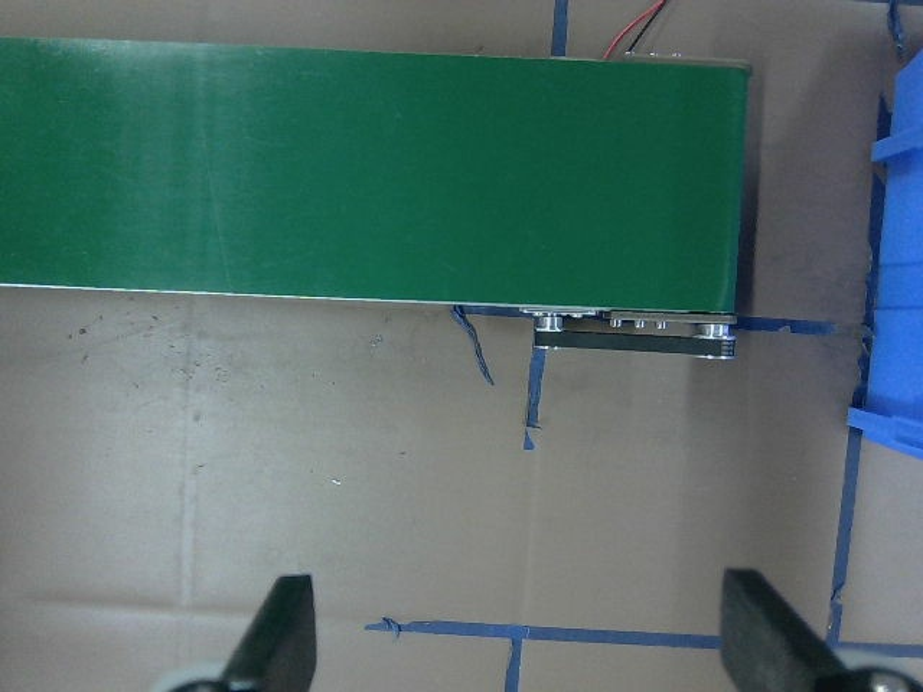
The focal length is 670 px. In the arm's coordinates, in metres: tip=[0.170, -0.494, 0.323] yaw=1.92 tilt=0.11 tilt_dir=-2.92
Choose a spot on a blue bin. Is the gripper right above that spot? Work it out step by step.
Blue bin: pixel (889, 418)
Going straight down, the gripper lands at: (476, 425)
Offset right in the picture ≈ 0.273 m
Offset up in the picture ≈ 0.004 m
Picture right, in the arm's axes = (cos(yaw), sin(yaw)) = (cos(1.92), sin(1.92)) = (-0.342, 0.940)
Picture up, in the arm's axes = (-sin(yaw), cos(yaw)) = (-0.940, -0.342)
Move = offset right × picture right + offset up × picture up = 0.273 × (-0.342, 0.940) + 0.004 × (-0.940, -0.342) = (-0.097, 0.255) m
Goal = tip + move = (0.170, -0.494) + (-0.097, 0.255) = (0.073, -0.239) m
Distance to move = √((-0.097)² + 0.255²) = 0.273 m
Lined up (within 0.02 m)? 0.273 ≥ 0.02, so no
